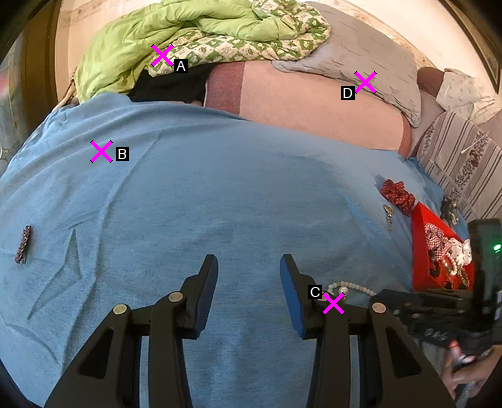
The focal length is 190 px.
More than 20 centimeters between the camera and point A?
Yep.
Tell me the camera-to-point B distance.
Around 26 centimeters.
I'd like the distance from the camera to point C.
Around 7 centimeters.
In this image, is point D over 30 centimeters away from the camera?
Yep.
